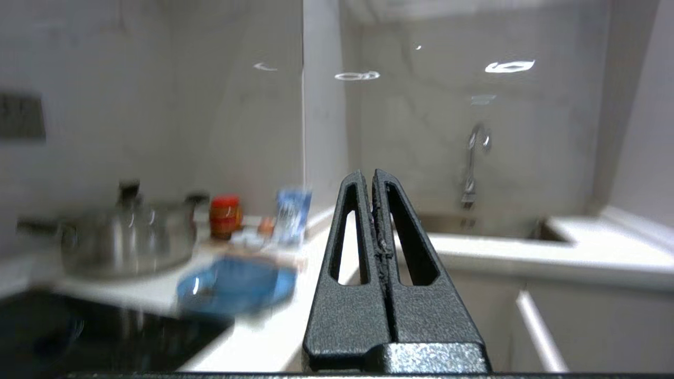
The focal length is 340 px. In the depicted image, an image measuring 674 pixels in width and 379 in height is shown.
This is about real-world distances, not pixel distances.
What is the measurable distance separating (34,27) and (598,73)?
1.60 meters

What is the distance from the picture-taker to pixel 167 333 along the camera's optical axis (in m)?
0.47

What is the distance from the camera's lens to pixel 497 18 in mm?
1263

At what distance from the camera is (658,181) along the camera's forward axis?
0.85 m

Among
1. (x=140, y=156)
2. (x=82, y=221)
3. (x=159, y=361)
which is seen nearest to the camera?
(x=159, y=361)

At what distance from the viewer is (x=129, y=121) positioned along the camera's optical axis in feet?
2.78

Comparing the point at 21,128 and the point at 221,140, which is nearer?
the point at 21,128

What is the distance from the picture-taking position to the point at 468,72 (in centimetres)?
132.3

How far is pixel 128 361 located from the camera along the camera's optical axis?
408 millimetres

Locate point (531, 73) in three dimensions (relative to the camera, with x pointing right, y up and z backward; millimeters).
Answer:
(715, 427, -1258)

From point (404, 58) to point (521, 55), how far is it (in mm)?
427

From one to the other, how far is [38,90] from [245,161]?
45.0 centimetres

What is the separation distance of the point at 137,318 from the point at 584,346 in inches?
37.14

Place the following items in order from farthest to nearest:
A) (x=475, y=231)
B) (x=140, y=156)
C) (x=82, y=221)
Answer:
(x=475, y=231)
(x=140, y=156)
(x=82, y=221)

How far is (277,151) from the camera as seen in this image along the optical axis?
3.008 feet

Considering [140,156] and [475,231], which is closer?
[140,156]

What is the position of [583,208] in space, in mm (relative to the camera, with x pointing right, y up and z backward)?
(907, -69, -1249)

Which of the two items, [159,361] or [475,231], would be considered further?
[475,231]

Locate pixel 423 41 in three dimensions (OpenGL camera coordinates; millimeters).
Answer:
(341, 583, -1355)

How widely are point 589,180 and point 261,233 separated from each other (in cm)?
119.0

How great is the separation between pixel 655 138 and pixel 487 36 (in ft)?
2.14

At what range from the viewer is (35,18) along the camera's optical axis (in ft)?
2.16

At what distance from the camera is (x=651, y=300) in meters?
0.74
